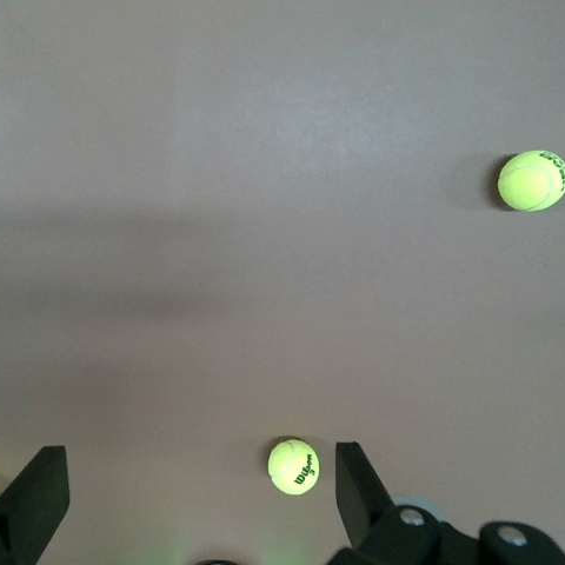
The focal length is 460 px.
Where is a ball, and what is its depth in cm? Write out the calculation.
Pixel: (533, 179)
Edge pixels: (533, 151), (533, 210)
Apparent span = 210 - 151 = 59 px
True span ≈ 6.3 cm
Depth = focal length * true span / apparent span = 460 * 6.3 / 59 = 49.1 cm
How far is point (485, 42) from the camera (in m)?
0.498
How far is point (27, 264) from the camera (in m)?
0.579
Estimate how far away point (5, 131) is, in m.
0.537
